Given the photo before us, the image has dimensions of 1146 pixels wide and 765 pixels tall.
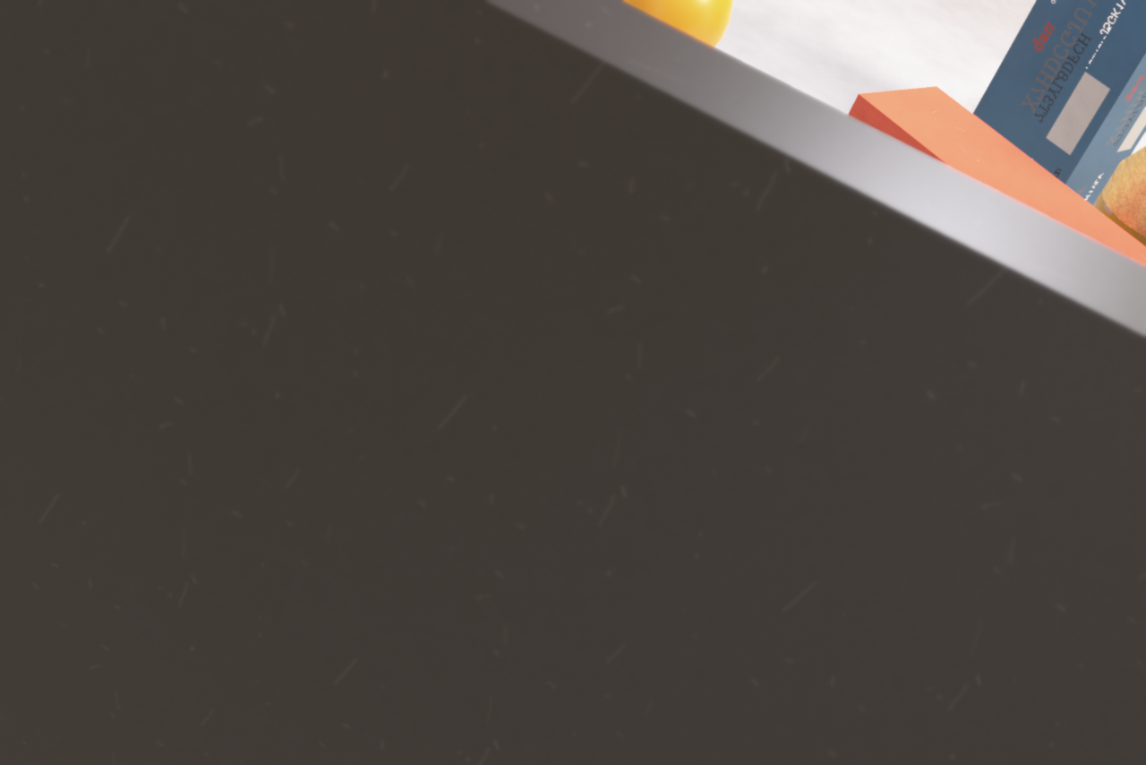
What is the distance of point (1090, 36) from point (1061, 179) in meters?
0.076

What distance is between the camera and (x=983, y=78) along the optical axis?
3.550 feet

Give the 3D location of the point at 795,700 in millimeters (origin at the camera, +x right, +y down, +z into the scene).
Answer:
(32, 46, 250)

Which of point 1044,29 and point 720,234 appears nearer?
point 720,234

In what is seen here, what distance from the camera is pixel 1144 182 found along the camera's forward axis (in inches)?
29.47

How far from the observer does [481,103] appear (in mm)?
222

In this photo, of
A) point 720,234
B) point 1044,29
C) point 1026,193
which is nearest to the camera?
point 720,234

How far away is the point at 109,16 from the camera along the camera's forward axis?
0.234 metres

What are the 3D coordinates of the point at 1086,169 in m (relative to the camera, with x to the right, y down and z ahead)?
(0.274, -0.114, 0.932)

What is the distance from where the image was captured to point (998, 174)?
2.398ft

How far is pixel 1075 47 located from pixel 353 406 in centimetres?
73.6

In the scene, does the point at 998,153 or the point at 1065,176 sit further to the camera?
the point at 1065,176

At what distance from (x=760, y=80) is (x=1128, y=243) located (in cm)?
53.7

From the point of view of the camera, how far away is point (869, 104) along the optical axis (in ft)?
2.433

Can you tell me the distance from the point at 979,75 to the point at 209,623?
0.891 meters

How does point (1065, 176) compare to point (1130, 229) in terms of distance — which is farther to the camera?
point (1065, 176)

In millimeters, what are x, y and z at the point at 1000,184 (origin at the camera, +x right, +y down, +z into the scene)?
(177, -82, 723)

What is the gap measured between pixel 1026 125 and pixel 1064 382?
753mm

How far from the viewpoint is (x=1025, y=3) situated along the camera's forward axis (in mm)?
1232

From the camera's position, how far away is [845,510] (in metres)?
0.233

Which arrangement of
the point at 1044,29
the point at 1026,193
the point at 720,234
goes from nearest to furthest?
1. the point at 720,234
2. the point at 1026,193
3. the point at 1044,29

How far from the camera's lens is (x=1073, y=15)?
0.901 meters

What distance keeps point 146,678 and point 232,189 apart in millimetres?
95
